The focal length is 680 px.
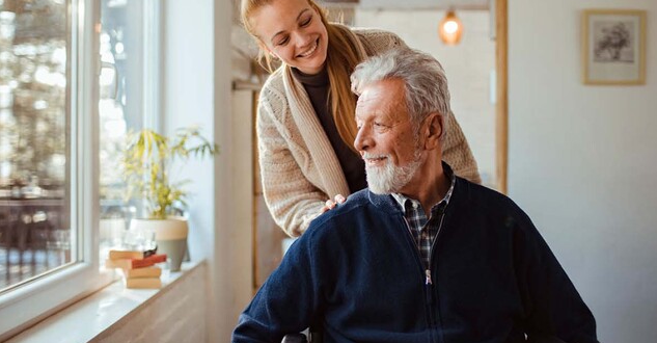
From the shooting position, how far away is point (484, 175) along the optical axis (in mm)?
6418

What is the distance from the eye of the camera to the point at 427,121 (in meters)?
1.62

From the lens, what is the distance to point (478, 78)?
6.69 meters

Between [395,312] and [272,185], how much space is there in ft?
2.03

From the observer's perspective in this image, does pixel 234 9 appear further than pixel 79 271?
Yes

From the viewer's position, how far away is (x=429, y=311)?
1.54 m

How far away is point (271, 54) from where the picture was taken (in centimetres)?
196

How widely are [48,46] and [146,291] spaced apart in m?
0.92

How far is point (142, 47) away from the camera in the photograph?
10.8 ft

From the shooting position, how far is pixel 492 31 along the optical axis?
390 cm

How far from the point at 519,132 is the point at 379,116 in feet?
6.49

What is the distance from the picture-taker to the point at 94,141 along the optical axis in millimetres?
2441

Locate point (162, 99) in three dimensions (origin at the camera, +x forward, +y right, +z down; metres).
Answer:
(3.37, -0.81, -0.35)

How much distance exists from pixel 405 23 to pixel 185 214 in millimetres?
4093

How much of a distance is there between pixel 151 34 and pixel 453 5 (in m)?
3.03

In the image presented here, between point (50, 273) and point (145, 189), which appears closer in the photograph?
point (50, 273)

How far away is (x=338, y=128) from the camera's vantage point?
188cm

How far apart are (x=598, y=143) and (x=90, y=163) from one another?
2.37 meters

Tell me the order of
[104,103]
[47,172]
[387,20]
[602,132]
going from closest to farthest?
[47,172], [104,103], [602,132], [387,20]

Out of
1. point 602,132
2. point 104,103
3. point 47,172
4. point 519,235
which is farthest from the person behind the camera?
point 602,132

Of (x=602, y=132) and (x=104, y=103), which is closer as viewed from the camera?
(x=104, y=103)

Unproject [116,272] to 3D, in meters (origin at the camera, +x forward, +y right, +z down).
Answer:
(2.70, -0.83, 0.40)

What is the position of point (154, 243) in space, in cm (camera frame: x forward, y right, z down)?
(281, -71, 29)
